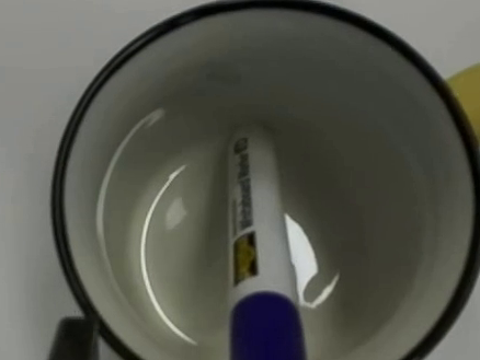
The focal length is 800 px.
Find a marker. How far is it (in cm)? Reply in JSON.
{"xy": [266, 281], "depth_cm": 17.2}
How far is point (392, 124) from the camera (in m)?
0.192
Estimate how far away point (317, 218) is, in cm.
23.3
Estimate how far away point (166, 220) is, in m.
0.248
